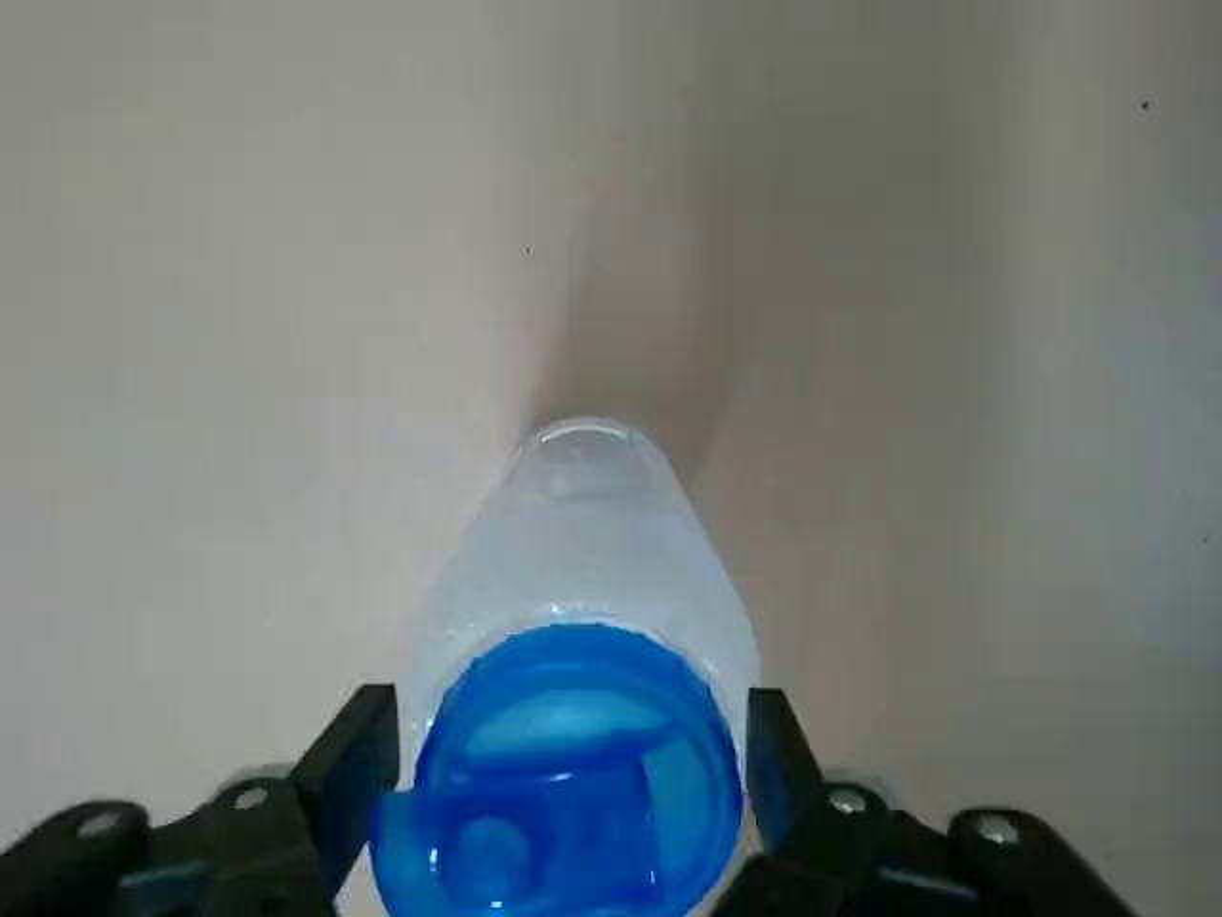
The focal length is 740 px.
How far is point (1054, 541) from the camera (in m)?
0.385
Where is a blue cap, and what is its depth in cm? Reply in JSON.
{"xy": [579, 791], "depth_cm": 12.5}
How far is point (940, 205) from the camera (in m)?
0.352
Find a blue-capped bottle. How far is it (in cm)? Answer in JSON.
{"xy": [583, 667], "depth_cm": 13.2}
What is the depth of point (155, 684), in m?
0.378
